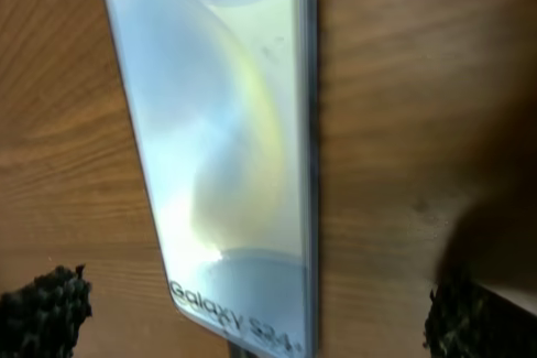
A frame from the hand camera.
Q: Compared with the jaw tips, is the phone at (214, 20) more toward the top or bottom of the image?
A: top
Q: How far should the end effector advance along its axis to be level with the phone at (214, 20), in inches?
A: 1.4 in
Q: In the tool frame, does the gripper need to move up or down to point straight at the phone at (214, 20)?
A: up
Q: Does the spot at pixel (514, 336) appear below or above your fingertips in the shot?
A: below
